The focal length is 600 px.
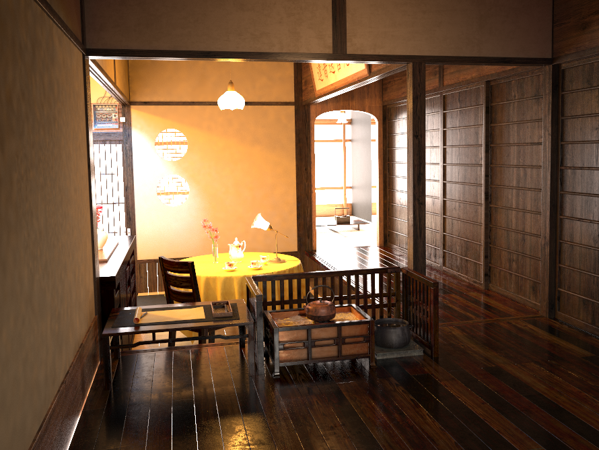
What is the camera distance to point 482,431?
9.49 feet

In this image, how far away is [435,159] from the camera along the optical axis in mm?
6756

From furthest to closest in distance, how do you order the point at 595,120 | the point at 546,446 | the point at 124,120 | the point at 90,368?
the point at 124,120 > the point at 595,120 > the point at 90,368 > the point at 546,446

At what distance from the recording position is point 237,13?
4.03m

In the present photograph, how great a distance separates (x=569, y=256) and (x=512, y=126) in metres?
1.32

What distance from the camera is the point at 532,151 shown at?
196 inches

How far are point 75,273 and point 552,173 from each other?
355cm

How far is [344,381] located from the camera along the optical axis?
3561 millimetres

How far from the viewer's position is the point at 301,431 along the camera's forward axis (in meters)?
2.95

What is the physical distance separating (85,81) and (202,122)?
407 cm

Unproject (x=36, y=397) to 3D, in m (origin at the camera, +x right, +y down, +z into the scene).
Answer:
(-1.00, 0.66, 2.33)

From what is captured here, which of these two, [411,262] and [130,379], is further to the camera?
[411,262]

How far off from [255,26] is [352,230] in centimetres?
666

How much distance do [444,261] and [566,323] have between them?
2.12m

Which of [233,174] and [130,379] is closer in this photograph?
[130,379]

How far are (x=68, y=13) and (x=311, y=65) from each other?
4.13 m

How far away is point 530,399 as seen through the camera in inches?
127

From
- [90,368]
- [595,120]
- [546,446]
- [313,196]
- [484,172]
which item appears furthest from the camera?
[313,196]

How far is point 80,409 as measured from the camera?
322 cm

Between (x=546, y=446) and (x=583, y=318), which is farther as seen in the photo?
(x=583, y=318)

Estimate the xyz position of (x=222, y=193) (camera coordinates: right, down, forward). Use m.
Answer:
(-1.03, -0.43, 8.01)

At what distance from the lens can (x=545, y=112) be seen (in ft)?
15.3

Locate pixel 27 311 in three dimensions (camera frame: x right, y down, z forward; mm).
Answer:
(-999, 317, 2233)
